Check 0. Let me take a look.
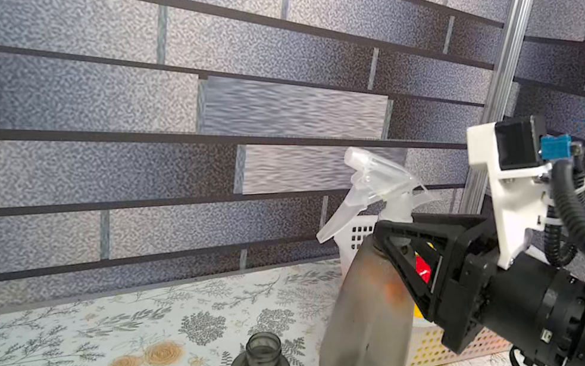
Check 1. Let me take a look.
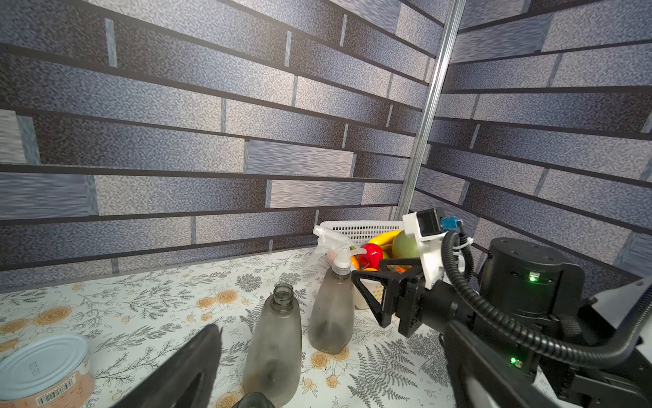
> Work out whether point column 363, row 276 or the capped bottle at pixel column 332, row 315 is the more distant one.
The capped bottle at pixel column 332, row 315
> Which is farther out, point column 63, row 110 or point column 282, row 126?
Point column 282, row 126
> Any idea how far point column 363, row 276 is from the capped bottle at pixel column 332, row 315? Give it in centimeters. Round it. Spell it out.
Eleven centimetres
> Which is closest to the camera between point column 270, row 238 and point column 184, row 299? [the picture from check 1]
Point column 184, row 299
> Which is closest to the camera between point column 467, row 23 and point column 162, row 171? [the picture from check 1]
Point column 162, row 171
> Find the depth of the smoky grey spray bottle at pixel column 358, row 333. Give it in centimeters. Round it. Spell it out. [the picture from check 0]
Thirty-three centimetres
